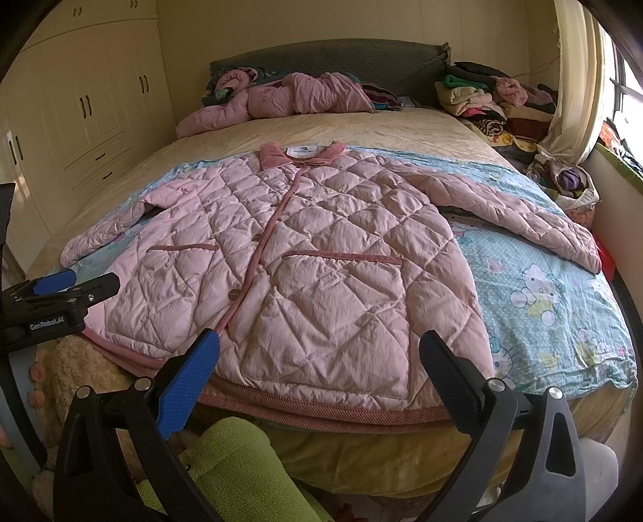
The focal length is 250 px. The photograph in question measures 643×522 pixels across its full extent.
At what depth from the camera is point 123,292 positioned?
249 millimetres

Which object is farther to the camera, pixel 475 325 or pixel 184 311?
pixel 184 311

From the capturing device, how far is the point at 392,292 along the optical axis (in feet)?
0.795

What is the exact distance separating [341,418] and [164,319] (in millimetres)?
207

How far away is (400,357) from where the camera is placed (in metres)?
0.193

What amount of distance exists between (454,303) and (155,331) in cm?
31.9

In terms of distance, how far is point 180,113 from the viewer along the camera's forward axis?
215.5 centimetres

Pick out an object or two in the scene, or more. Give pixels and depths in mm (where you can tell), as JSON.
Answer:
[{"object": "headboard", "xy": [342, 56], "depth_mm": 1492}, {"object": "light blue blanket", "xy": [563, 305]}]

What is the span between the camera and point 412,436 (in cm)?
17.4

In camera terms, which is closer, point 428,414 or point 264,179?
point 428,414

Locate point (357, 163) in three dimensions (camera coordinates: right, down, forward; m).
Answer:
(0.086, -0.227, 0.519)

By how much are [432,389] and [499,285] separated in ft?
0.683

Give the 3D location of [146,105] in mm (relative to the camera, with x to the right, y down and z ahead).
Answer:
(-1837, -1688, 1730)

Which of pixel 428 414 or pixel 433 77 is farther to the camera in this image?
pixel 433 77

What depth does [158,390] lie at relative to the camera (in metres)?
0.063

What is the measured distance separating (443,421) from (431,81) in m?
2.217

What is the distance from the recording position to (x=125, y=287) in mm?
256

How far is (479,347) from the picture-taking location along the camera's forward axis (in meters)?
0.188
